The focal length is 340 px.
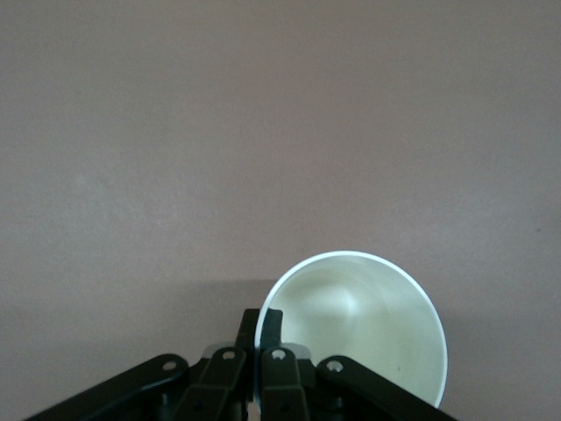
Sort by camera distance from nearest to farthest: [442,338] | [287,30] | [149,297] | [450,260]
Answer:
[442,338] → [149,297] → [450,260] → [287,30]

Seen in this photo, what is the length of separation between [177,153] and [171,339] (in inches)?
5.04

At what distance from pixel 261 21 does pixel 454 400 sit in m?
0.312

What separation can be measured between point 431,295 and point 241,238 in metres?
0.140

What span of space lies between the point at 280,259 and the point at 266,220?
2.9 centimetres

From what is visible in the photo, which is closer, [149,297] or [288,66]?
[149,297]

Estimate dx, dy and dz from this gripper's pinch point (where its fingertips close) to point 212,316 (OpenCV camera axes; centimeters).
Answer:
(-3.7, 0.5, 6.1)

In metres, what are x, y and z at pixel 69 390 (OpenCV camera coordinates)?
(-0.133, 0.110, 0.210)

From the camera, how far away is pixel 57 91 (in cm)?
24.5

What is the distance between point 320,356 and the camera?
20.8 centimetres

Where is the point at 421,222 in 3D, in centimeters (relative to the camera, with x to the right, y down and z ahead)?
(10.1, 0.6, 24.9)

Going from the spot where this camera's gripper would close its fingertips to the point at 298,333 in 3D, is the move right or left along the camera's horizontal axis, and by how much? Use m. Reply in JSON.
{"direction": "right", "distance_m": 0.020}

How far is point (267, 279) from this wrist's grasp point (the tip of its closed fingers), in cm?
7.0

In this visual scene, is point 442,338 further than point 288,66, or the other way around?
point 288,66

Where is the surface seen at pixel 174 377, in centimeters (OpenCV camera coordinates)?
(-3.4, 5.1, 10.6)

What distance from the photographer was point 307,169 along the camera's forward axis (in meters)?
0.249

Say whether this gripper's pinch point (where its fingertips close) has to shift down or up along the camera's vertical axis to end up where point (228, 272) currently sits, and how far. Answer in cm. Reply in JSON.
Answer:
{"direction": "up", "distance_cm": 2.3}

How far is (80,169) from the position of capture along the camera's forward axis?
236mm

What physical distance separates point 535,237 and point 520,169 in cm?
5.3

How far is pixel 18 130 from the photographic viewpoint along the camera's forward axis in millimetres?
237

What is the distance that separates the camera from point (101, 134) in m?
0.241

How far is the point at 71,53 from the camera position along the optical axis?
0.823 ft

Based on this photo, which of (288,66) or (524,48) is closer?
(288,66)

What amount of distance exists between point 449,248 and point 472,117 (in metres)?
0.109

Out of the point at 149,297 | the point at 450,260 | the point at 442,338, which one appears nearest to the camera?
the point at 442,338

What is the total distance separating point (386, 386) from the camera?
0.101 meters

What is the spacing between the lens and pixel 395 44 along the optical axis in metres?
0.276
